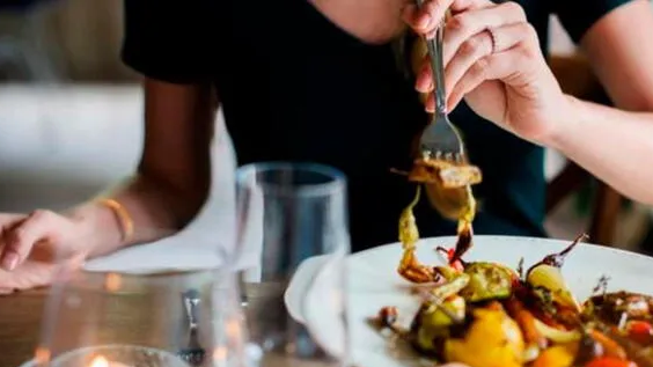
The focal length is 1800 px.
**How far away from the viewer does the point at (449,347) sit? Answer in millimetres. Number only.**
1040

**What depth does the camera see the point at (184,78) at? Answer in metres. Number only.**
1.575

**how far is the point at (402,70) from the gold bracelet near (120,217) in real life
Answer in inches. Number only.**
10.4

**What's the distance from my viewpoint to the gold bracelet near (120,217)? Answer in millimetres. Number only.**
1452

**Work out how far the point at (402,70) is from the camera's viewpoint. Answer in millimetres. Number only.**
1505

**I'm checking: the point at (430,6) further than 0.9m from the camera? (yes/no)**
Yes.

